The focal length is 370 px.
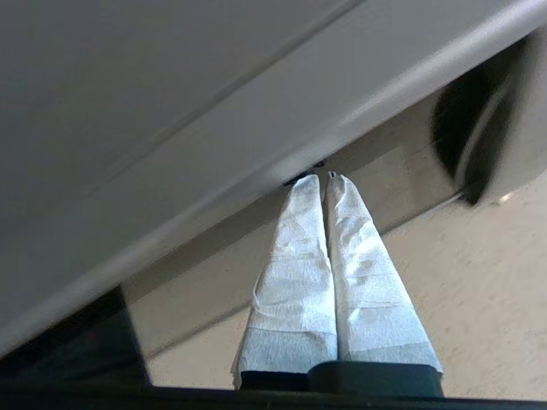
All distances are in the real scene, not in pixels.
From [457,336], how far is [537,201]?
13.5 cm

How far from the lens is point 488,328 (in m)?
0.307

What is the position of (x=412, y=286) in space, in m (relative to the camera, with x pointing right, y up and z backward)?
(0.129, -0.075, -0.336)

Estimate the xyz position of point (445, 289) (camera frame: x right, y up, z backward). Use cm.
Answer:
(15.5, -7.6, -32.4)

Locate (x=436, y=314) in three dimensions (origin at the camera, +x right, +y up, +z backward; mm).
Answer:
(147, -98, -324)

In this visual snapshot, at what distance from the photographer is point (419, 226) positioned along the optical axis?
0.340 m

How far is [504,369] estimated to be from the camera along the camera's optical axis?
29.8cm

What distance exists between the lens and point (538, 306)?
0.294 meters

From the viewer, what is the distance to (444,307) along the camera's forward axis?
1.059 ft

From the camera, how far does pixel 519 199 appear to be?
12.21 inches

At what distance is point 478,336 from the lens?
0.309 meters

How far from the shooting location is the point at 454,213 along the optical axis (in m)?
0.330

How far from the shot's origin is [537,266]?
29.8cm
